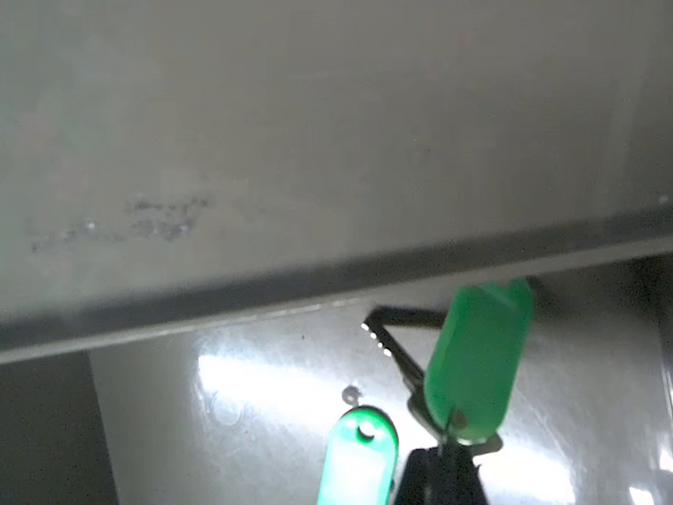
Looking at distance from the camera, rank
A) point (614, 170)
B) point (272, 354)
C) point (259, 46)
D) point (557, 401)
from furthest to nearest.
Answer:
point (272, 354), point (557, 401), point (259, 46), point (614, 170)

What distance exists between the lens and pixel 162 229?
10.1cm

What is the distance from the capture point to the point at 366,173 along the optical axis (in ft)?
0.278

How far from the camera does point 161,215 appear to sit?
0.100 m

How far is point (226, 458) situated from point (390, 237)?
0.397ft

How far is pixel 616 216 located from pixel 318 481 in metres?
0.130

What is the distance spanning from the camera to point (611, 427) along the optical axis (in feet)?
0.439

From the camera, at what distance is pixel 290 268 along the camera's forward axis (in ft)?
0.301

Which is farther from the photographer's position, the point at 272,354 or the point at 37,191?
the point at 272,354

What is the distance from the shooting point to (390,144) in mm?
82

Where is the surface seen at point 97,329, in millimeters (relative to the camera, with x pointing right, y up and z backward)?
(-46, -13, -107)

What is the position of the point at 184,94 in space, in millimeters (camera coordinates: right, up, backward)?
(-28, 29, -96)

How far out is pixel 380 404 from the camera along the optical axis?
156 mm

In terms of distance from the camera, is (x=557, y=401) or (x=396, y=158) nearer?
(x=396, y=158)

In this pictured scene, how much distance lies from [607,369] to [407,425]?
0.062 metres

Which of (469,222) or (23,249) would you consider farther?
(23,249)

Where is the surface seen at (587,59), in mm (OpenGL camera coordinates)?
(40, 29, -69)

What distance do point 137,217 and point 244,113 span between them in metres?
0.029

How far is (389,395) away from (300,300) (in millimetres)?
76

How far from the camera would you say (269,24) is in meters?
0.088

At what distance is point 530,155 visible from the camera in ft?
0.242

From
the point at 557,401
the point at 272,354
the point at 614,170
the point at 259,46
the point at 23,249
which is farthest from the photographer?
the point at 272,354

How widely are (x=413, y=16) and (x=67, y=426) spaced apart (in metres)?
0.162
